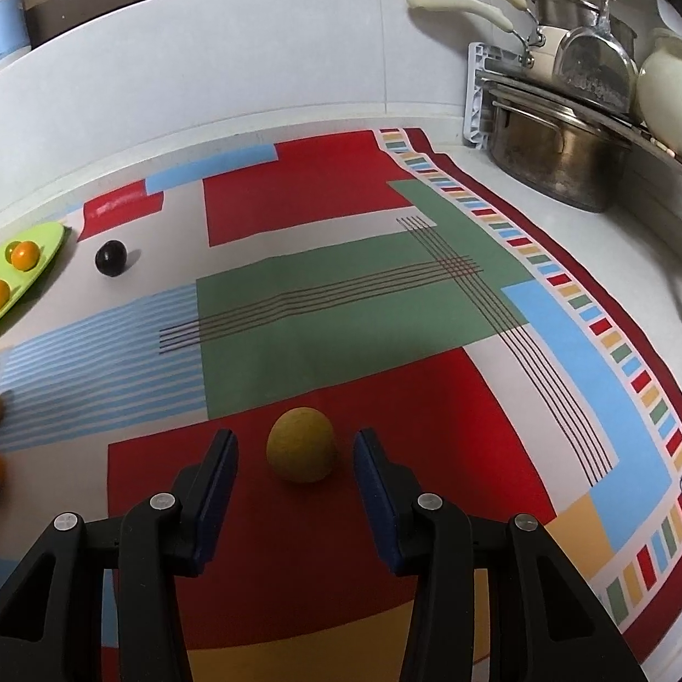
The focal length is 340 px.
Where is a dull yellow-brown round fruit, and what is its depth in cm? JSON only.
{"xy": [300, 445], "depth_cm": 11.6}
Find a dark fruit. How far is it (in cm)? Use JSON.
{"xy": [112, 255], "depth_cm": 22.9}
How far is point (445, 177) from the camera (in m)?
0.31
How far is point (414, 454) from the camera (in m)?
0.13
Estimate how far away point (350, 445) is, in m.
0.14
